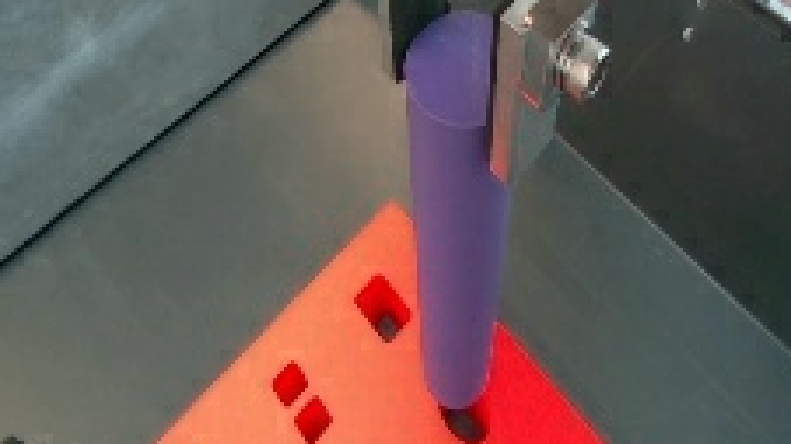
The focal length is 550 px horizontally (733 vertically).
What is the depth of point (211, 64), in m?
0.515
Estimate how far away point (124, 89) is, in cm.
47.9
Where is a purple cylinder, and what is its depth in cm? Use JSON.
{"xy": [460, 211], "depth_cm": 16.5}
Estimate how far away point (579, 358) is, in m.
0.401
